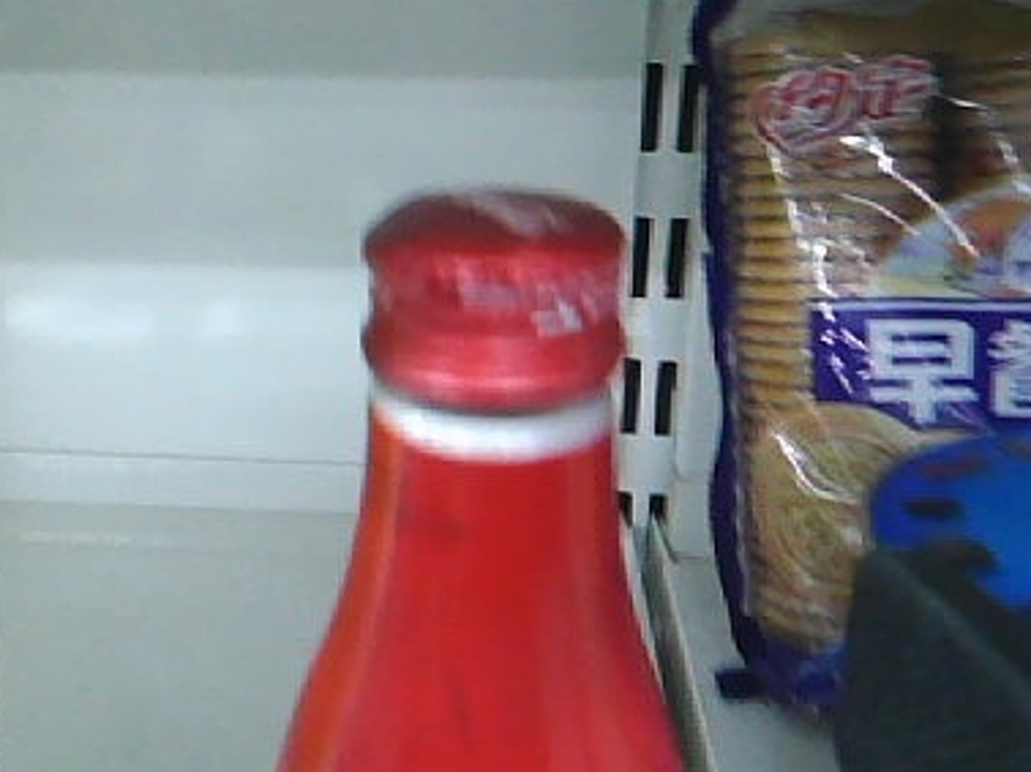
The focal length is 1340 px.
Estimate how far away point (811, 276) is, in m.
0.362
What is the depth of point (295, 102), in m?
0.433
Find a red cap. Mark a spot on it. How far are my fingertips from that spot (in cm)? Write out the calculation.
Where the fingertips would meet: at (422, 656), depth ~ 12.0 cm
Red cap: at (495, 279), depth ~ 13.4 cm
Forward = object depth - fingertip depth = 13.4 - 12.0 = 1.4 cm
Right of the fingertips ~ 0.7 cm
Down from the fingertips ~ -3.4 cm
Distance = sqrt(forward**2 + right**2 + down**2) = sqrt(1.4**2 + 0.7**2 + (-3.4)**2) = 3.7 cm
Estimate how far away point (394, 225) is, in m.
0.143
